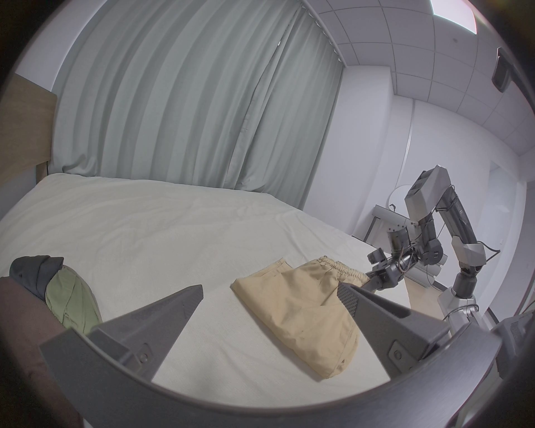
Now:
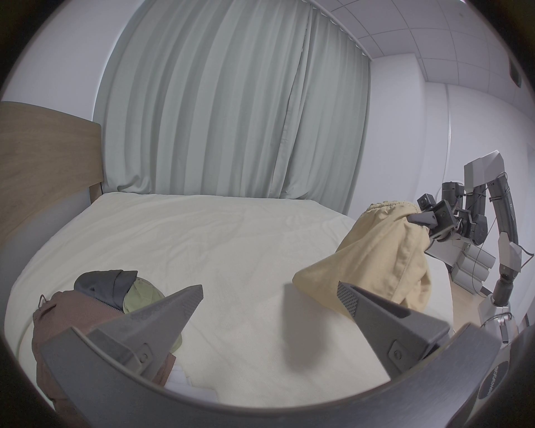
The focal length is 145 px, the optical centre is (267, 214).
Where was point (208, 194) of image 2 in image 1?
[157, 180]
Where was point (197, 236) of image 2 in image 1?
[135, 222]
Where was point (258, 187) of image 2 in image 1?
[212, 176]
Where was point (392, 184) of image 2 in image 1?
[347, 184]
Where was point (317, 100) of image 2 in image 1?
[283, 95]
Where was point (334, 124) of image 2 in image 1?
[297, 121]
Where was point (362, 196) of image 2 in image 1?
[318, 193]
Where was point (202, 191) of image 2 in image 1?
[151, 175]
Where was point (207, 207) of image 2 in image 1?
[153, 193]
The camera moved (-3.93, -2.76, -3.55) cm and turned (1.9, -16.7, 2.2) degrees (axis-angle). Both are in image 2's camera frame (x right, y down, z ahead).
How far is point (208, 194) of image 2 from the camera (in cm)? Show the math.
In image 1: (157, 180)
Lens distortion: too large to triangulate
Depth by eye ~ 110.7 cm
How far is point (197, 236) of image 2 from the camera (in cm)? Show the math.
In image 1: (135, 222)
Lens distortion: too large to triangulate
Depth by eye ~ 49.5 cm
